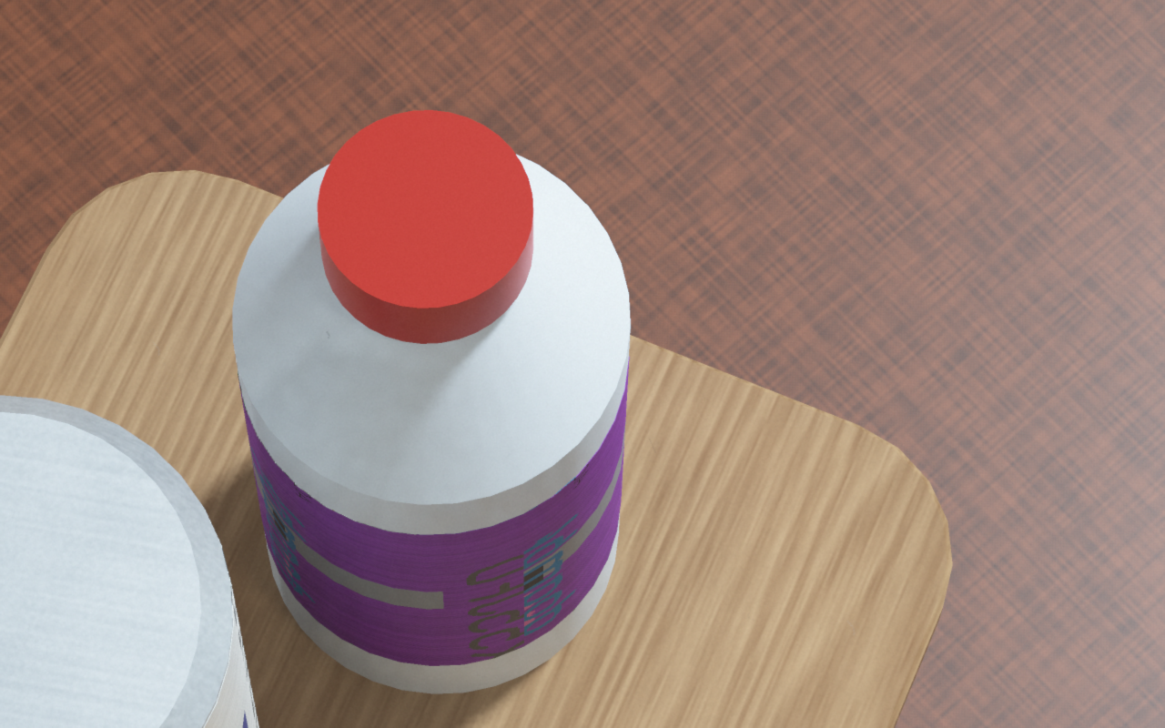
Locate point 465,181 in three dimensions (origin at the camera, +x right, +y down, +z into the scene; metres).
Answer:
(-0.016, -0.025, 0.607)

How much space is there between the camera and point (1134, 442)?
0.89m

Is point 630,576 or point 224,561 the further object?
point 630,576

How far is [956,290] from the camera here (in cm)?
90.6

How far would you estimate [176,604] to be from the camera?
59.1 cm

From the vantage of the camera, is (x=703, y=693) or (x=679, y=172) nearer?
(x=703, y=693)

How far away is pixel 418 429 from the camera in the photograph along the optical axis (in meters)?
0.62

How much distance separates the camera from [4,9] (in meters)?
0.93

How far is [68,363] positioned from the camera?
2.414 ft

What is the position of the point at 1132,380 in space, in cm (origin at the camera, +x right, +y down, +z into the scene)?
(11.3, 0.3, 89.8)

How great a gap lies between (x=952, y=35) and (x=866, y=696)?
0.25 metres

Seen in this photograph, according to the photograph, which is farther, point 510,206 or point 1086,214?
point 1086,214

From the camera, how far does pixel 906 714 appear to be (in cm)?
87.1

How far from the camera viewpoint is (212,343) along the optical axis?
737 millimetres

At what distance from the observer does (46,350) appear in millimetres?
737

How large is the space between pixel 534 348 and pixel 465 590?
58 millimetres

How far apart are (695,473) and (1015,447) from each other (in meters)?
0.18

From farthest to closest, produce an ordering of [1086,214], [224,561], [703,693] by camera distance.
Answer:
[1086,214], [703,693], [224,561]

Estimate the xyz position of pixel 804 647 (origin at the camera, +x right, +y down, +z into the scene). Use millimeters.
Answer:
(36, 47, 718)

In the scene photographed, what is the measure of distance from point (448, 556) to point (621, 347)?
42 mm

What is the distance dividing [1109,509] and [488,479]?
28.5 cm

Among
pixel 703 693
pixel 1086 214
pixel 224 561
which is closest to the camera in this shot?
pixel 224 561

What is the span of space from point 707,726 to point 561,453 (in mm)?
95
